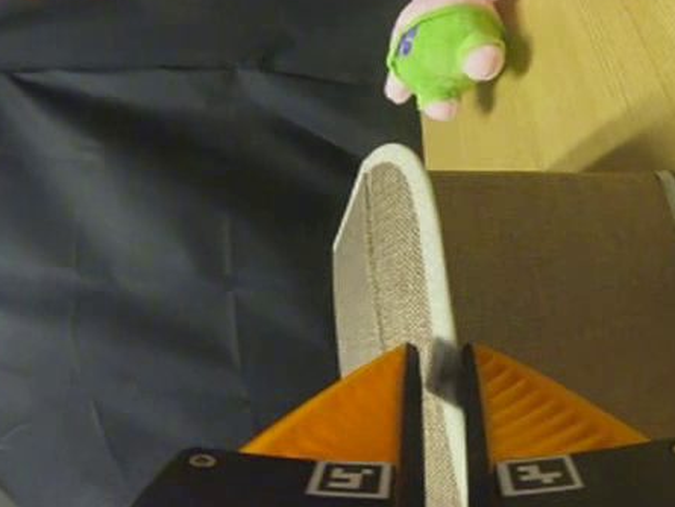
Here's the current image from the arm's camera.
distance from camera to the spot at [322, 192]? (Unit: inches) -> 45.7 in
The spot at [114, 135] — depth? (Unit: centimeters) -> 103.9 cm
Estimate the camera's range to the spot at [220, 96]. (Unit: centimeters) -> 109.5 cm
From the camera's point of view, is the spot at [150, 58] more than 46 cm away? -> yes
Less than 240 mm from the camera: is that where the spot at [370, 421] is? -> yes
